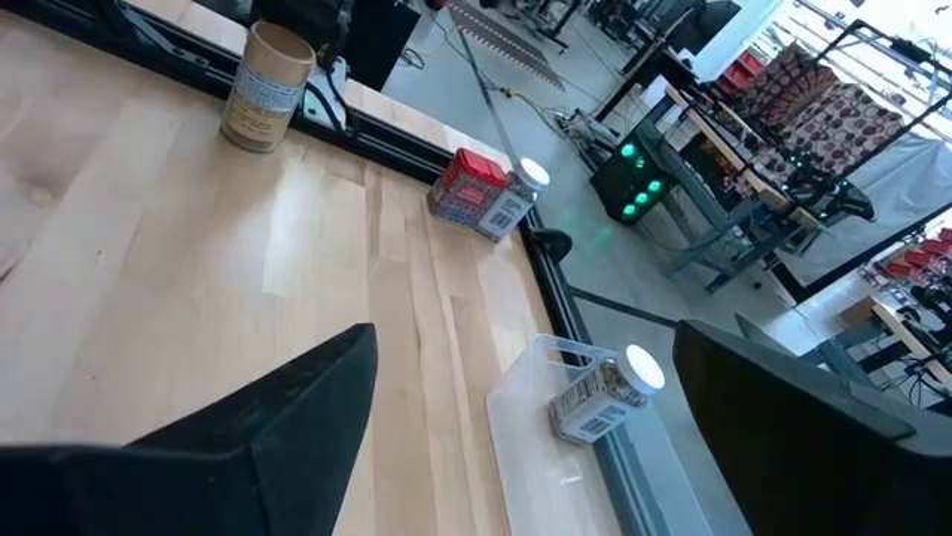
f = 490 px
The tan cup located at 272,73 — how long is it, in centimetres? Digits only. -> 12.1
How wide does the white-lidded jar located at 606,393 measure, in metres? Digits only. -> 0.051
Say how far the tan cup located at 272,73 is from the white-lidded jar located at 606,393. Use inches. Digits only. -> 16.2
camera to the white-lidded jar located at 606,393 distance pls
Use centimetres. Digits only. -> 41.9
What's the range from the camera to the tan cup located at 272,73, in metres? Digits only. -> 0.436
